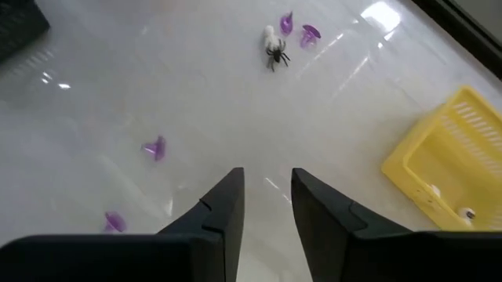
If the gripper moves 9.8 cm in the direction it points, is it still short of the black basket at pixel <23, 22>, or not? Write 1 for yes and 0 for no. 1
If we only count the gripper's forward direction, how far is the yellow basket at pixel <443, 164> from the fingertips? 16.7 cm
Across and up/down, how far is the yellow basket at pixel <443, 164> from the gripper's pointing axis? right by 21.0 cm and down by 7.2 cm
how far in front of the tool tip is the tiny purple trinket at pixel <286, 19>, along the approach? 23.6 cm
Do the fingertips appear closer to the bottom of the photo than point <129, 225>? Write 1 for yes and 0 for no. 0
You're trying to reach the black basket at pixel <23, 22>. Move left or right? left
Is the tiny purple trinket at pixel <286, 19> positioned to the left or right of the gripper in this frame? right
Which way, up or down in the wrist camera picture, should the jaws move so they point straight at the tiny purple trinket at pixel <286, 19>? up
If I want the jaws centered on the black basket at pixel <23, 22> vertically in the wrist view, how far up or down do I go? up by 7.5 cm
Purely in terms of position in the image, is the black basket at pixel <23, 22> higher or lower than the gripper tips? higher
